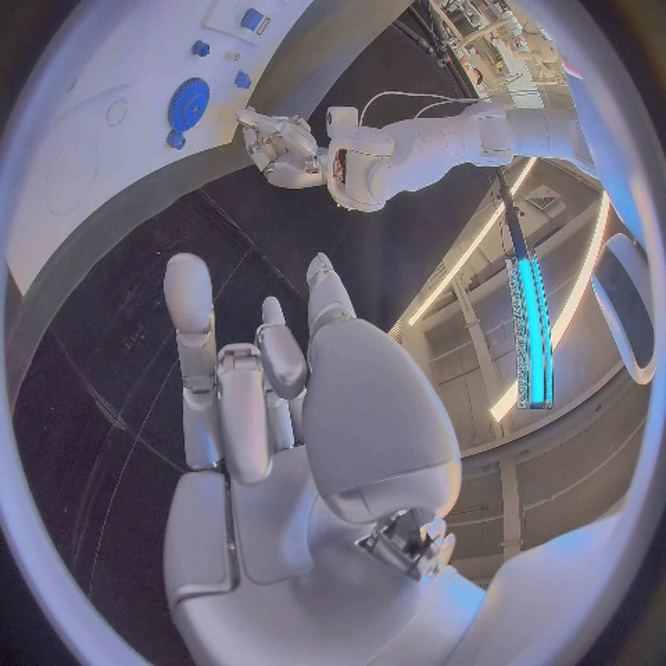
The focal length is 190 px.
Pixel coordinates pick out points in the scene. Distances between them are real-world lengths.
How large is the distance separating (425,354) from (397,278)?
1.89 m

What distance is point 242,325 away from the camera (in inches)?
29.55

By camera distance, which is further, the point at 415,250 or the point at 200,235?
the point at 415,250

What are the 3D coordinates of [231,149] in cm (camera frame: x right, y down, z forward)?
(-20.0, -30.9, 29.2)

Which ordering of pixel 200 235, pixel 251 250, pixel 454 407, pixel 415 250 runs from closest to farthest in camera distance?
pixel 200 235
pixel 251 250
pixel 415 250
pixel 454 407

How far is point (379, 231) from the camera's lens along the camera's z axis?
3.311ft

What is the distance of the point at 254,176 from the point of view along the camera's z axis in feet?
2.36

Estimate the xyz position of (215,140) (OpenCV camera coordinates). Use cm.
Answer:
(-19.7, -27.3, 23.1)

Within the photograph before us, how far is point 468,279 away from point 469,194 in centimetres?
219.1

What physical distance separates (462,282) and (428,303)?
40.10 inches

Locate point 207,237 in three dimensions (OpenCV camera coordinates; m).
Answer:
(-0.527, -0.335, 0.693)

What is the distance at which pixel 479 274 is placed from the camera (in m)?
2.52

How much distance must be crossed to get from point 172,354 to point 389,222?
1.19 metres

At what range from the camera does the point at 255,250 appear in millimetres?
873

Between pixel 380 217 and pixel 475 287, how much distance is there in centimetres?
271.8

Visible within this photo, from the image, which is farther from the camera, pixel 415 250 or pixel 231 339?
pixel 415 250

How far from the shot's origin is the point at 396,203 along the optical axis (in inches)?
36.83

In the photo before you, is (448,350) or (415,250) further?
(448,350)

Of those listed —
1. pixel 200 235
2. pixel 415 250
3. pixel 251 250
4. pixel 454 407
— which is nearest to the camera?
pixel 200 235

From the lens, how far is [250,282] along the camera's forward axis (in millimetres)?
819

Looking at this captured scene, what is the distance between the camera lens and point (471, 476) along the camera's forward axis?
4.113 feet

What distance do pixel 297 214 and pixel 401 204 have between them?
60.1 cm

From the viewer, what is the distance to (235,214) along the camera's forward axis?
0.78 m
